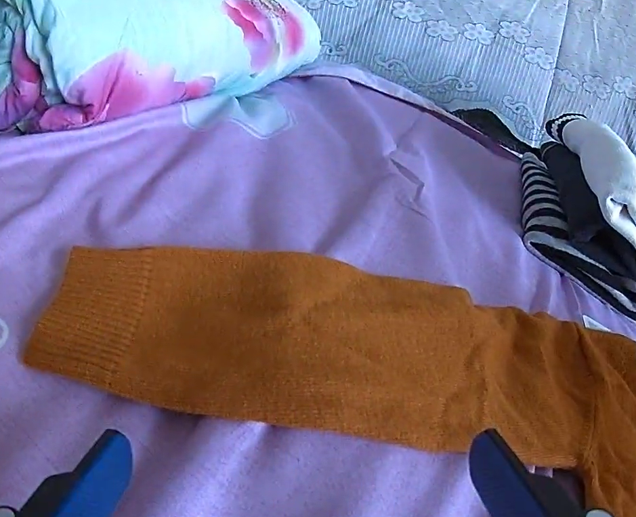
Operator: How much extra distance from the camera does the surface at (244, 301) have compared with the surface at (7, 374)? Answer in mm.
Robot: 59 mm.
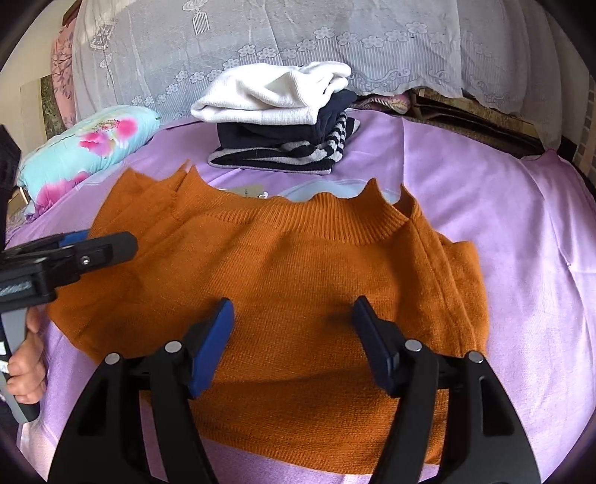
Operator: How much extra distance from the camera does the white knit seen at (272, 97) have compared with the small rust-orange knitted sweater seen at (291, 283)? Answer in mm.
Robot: 89 mm.
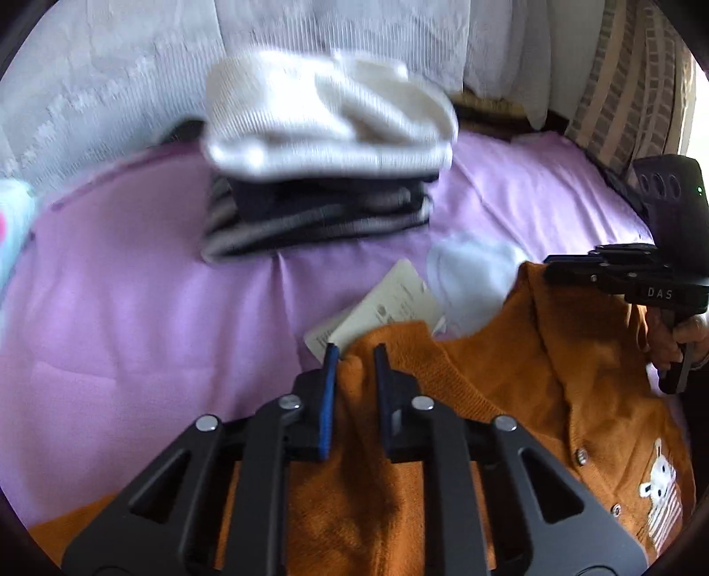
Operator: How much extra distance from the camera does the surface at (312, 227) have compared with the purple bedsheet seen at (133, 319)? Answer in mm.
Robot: 68 mm.
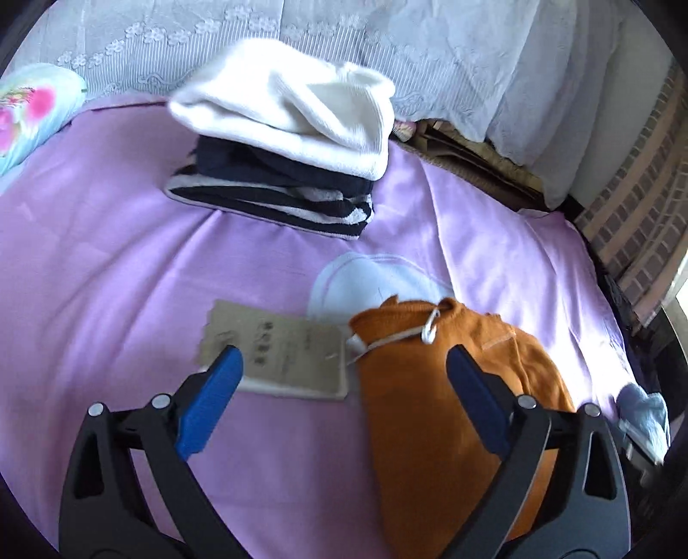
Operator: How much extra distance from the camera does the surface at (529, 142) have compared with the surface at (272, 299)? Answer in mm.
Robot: 317 mm.
